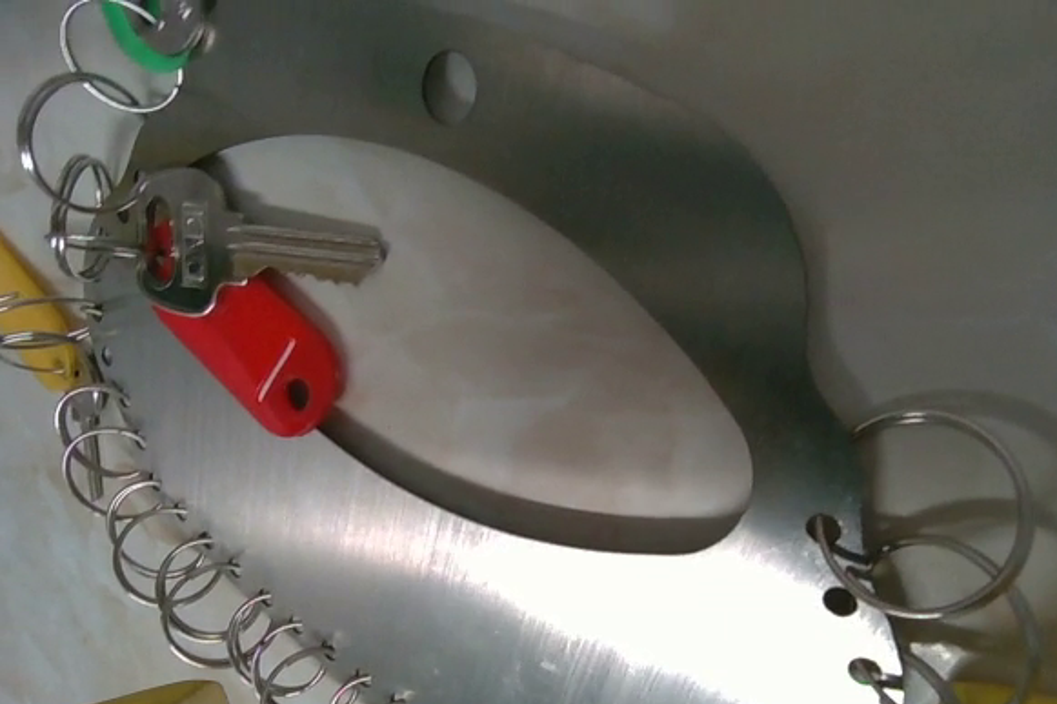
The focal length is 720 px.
How far away does the red tag sit from the point where this was shot, in inches? Leave out the unit.
=> 4.8
Length of the red tag, in inches? Leave out the unit.
=> 1.1
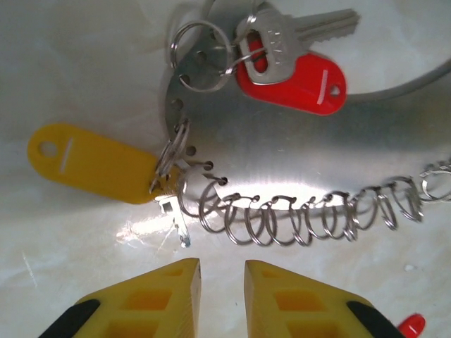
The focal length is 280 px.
How far away does the red key seen at (315, 89) sit from the point where this was shot, in inches? Leave out the unit.
=> 4.3
